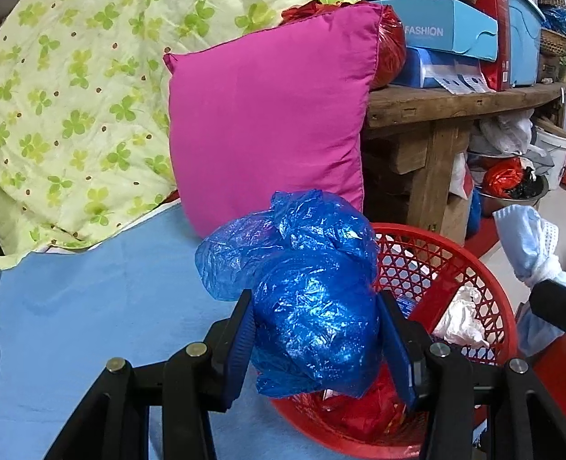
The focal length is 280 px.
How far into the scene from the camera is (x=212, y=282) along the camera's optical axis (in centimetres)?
13.8

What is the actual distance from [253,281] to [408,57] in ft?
1.66

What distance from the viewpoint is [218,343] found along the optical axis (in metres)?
0.08

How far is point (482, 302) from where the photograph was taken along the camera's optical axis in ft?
0.74

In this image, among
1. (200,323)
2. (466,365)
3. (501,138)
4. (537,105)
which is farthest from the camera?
(501,138)

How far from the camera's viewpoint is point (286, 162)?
1.041 feet

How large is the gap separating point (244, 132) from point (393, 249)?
0.23m

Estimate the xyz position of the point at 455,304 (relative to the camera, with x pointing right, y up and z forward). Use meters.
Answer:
(0.166, -0.074, 0.227)

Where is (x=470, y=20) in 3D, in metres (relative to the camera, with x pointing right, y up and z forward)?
(0.334, 0.394, 0.317)

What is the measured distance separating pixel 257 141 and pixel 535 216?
295mm

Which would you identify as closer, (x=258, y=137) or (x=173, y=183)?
(x=258, y=137)

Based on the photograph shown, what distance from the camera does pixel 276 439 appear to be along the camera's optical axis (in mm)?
250

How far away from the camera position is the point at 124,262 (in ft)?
1.84

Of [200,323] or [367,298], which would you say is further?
[200,323]

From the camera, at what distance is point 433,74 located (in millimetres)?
394

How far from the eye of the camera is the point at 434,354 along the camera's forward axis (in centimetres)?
6.9

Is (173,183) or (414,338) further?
(173,183)

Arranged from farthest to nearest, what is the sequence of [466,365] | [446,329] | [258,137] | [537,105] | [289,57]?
[537,105], [258,137], [289,57], [446,329], [466,365]

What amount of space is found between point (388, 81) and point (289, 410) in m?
0.47

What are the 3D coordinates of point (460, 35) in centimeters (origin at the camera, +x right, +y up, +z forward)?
(30.1, 34.8, 32.7)

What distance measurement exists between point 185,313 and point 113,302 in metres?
0.18

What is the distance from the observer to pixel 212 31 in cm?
51.0

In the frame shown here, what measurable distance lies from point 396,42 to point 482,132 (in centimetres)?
81.8
